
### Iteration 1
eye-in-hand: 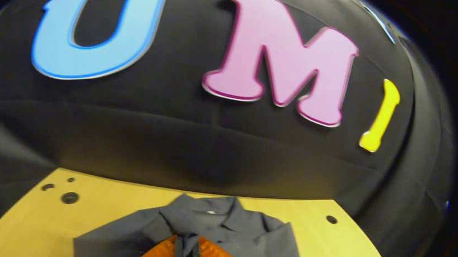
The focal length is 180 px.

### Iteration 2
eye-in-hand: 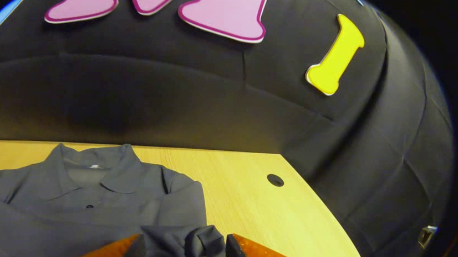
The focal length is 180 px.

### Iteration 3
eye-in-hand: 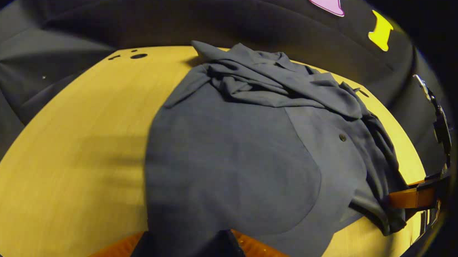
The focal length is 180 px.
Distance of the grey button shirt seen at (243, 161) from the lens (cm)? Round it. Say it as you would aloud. eighteen centimetres
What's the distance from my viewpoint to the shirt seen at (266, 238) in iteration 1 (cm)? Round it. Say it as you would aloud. thirty-two centimetres
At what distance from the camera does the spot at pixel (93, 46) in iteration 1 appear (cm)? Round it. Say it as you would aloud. twenty-three centimetres
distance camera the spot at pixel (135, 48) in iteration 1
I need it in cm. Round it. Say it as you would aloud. twenty-six centimetres
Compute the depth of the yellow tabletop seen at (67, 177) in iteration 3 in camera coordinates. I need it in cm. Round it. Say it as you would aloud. thirteen centimetres
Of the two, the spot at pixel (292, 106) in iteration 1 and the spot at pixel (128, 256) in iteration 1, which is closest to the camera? the spot at pixel (128, 256) in iteration 1
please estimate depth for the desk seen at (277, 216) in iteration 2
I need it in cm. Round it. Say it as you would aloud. thirty-two centimetres
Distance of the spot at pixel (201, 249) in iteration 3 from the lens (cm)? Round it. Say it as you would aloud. eleven centimetres
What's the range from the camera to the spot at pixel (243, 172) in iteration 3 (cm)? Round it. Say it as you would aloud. seventeen centimetres
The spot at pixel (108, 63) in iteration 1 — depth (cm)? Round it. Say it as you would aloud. twenty-five centimetres
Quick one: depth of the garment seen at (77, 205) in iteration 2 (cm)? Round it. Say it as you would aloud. seventeen centimetres
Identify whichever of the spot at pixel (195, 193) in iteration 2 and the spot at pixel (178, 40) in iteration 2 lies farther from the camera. the spot at pixel (195, 193) in iteration 2
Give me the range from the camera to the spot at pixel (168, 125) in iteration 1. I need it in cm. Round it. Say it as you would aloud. thirty-four centimetres
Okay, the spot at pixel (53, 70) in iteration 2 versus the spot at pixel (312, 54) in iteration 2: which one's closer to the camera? the spot at pixel (53, 70) in iteration 2
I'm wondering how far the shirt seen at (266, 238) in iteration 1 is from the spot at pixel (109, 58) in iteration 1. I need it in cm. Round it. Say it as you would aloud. fifty-three centimetres
